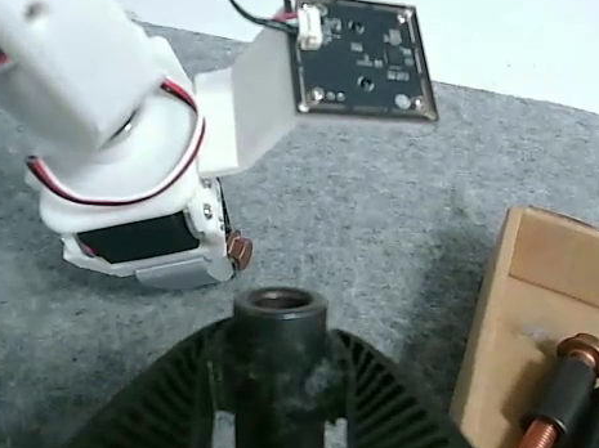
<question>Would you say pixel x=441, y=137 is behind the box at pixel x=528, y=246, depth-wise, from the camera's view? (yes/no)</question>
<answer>Yes</answer>
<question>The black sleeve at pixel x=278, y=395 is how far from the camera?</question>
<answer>The depth is 11 cm.</answer>
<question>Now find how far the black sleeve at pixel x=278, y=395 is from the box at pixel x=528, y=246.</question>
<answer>Estimated: 20 cm.</answer>
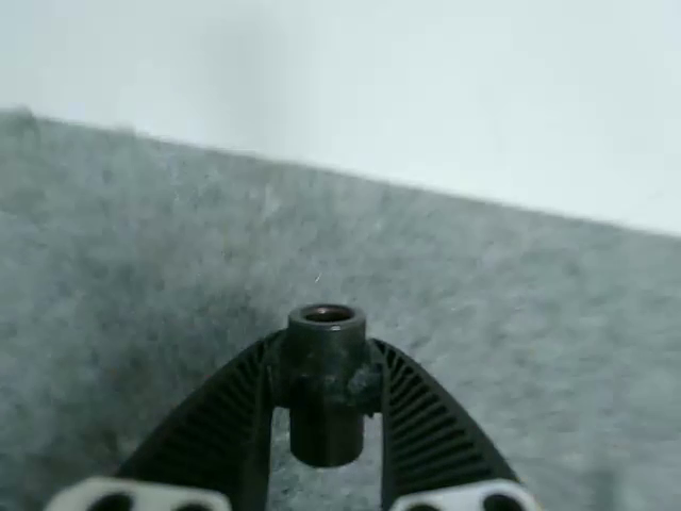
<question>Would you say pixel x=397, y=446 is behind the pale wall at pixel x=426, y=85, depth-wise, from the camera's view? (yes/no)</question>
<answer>No</answer>
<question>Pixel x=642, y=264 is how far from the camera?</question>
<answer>The depth is 25 cm.</answer>
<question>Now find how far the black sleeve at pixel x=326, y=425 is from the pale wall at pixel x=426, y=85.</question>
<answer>Estimated: 17 cm.</answer>
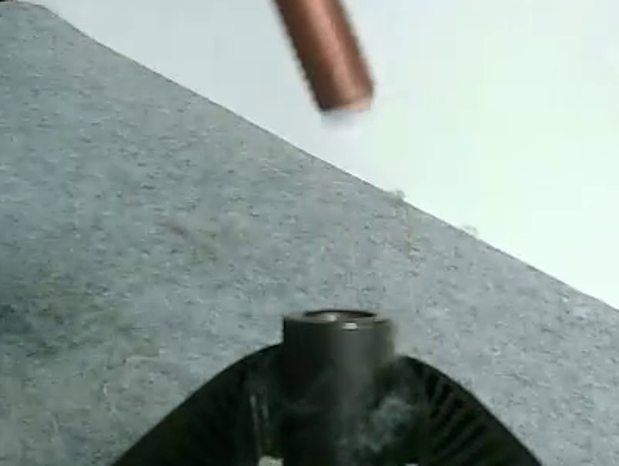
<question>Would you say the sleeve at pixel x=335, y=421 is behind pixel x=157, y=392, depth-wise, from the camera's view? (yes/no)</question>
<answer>No</answer>
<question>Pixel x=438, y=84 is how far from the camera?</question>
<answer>The depth is 49 cm.</answer>
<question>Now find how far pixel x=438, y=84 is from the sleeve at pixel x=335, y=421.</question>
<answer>Estimated: 41 cm.</answer>
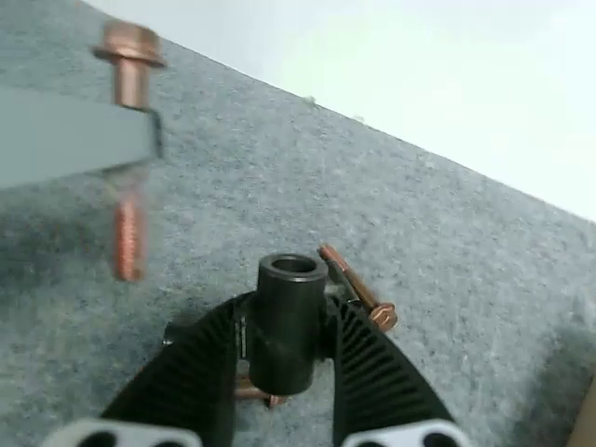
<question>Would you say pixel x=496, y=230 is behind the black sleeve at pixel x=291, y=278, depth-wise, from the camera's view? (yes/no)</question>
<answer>Yes</answer>
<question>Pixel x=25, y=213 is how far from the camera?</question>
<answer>The depth is 27 cm.</answer>
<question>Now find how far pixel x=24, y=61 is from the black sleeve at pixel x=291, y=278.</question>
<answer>Estimated: 46 cm.</answer>
